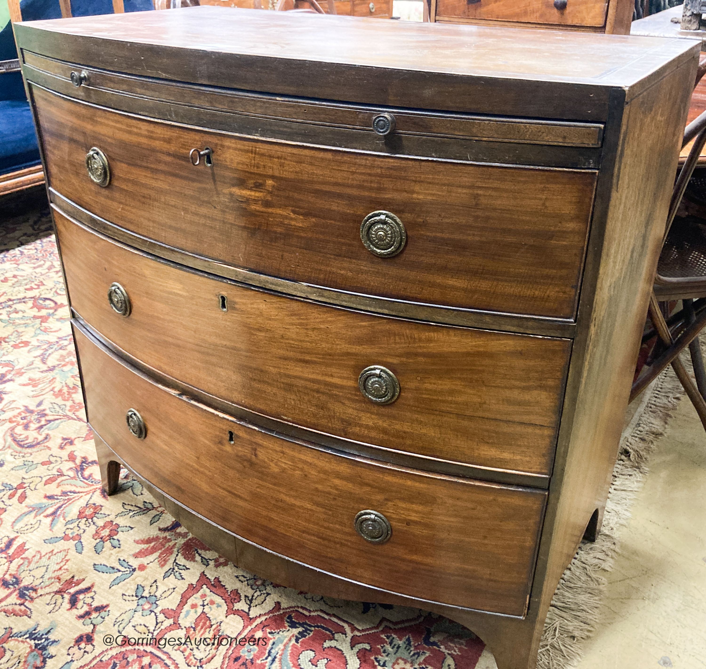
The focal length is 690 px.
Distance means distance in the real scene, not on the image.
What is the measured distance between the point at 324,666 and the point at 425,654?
0.64ft

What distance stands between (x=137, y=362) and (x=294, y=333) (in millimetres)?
438

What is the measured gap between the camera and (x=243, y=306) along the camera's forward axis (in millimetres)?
1085

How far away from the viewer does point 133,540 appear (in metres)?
1.58

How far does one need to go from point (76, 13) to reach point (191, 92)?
10.8ft

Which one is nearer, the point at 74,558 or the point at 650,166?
the point at 650,166

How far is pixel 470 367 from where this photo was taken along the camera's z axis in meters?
0.95

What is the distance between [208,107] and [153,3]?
3626mm

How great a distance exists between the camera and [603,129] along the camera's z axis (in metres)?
0.78

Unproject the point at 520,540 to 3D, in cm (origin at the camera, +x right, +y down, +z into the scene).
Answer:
(25, 31, 105)

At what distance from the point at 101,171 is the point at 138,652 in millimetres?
896

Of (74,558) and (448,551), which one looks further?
(74,558)

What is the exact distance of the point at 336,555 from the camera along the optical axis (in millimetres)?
1191

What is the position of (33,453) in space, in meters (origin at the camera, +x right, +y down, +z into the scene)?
(-0.86, 0.32, 1.87)

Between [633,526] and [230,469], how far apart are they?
1.00 metres

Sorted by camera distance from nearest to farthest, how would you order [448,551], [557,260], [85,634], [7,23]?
[557,260] → [448,551] → [85,634] → [7,23]

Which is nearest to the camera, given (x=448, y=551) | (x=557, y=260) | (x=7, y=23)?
(x=557, y=260)

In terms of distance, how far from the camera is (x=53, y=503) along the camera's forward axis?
1691mm

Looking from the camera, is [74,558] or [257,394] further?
[74,558]

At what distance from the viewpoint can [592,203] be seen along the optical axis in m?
0.82

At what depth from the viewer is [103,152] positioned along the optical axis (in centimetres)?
118

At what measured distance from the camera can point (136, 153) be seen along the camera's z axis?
1119 mm

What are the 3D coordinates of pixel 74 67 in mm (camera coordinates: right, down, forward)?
(-465, -446, 1155)
